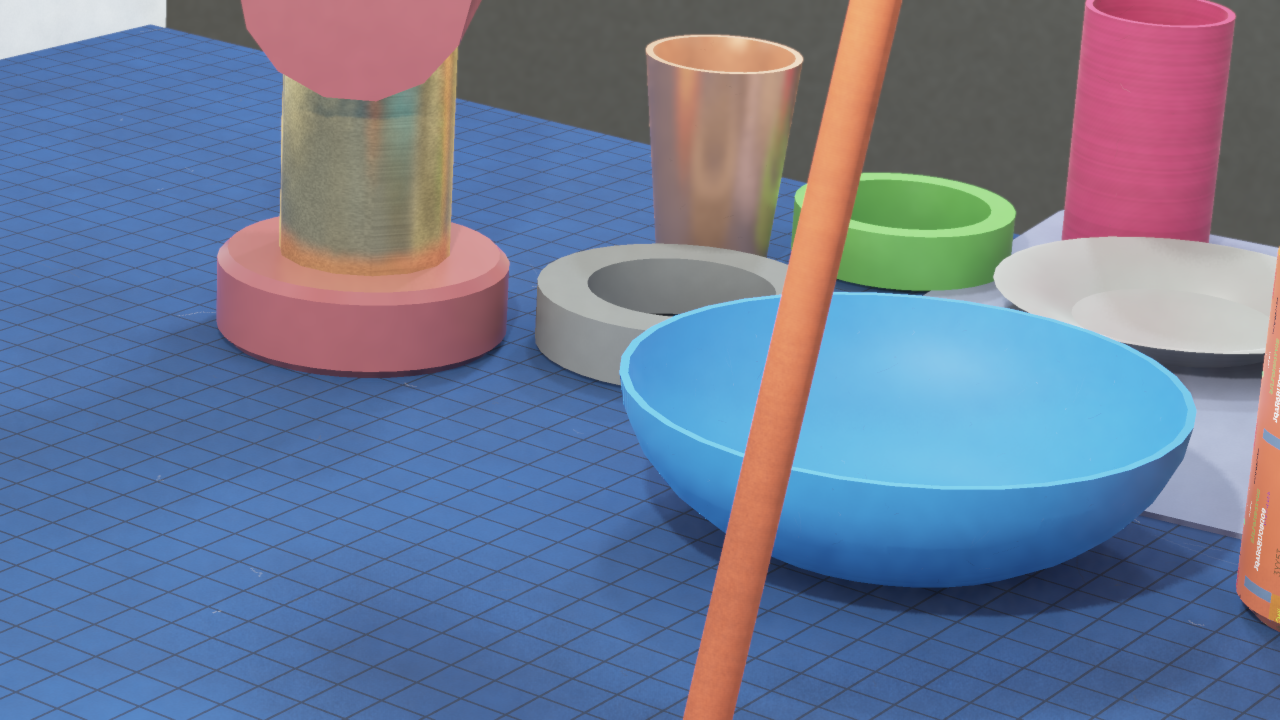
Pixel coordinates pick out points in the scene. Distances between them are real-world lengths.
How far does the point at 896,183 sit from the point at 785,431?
71.0 centimetres

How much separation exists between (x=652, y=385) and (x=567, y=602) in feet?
0.37

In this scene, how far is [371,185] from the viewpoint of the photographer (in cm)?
127.5

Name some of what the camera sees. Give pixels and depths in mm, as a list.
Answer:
- mug [1148, 119]: 1442 mm

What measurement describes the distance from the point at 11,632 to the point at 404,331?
0.27 m

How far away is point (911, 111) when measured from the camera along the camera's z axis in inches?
168.98

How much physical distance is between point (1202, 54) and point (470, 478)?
432mm

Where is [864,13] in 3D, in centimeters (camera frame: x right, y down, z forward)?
(5.2, -8.1, 76.8)

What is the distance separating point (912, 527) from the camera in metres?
1.05

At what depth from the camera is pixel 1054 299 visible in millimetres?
1388

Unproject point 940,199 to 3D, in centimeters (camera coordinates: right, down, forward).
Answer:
(13.5, -7.2, 148.7)

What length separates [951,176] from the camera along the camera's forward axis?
13.159 feet

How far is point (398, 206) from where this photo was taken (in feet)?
4.20

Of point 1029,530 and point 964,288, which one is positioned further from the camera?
point 964,288

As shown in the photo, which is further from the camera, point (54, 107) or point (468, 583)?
point (54, 107)

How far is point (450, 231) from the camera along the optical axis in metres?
1.31

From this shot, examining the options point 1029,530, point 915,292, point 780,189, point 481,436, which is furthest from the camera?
point 780,189

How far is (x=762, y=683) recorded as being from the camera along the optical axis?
103.5 cm
